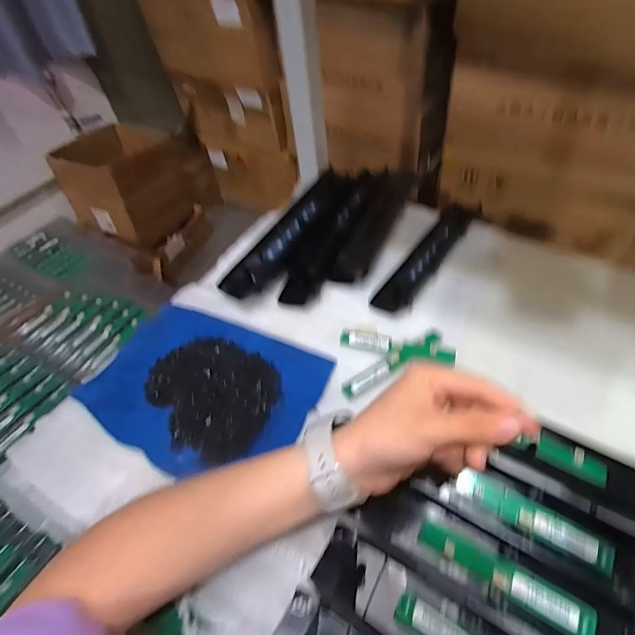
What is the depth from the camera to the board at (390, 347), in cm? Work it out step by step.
Edge pixels: (341, 345), (454, 349)
Real size across the view ≈ 13.6 cm
Size in pixels = √((454 - 341)² + (349 - 345)²) = 113 px
Focal length ≈ 380 px
Depth = focal length · real size / size in pixels = 380 · 13.6 / 113 = 45.7 cm
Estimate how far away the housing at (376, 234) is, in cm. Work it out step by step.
Edge pixels: (404, 172), (342, 283)
Real size across the view ≈ 20.2 cm
Size in pixels = √((404 - 342)² + (283 - 172)²) = 127 px
Depth = focal length · real size / size in pixels = 380 · 20.2 / 127 = 60.4 cm
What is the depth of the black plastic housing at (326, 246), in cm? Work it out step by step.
Edge pixels: (369, 172), (288, 305)
Real size across the view ≈ 23.9 cm
Size in pixels = √((369 - 288)² + (305 - 172)²) = 156 px
Depth = focal length · real size / size in pixels = 380 · 23.9 / 156 = 58.2 cm
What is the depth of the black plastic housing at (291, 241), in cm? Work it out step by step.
Edge pixels: (346, 176), (233, 297)
Real size across the view ≈ 24.8 cm
Size in pixels = √((346 - 233)² + (297 - 176)²) = 166 px
Depth = focal length · real size / size in pixels = 380 · 24.8 / 166 = 56.8 cm
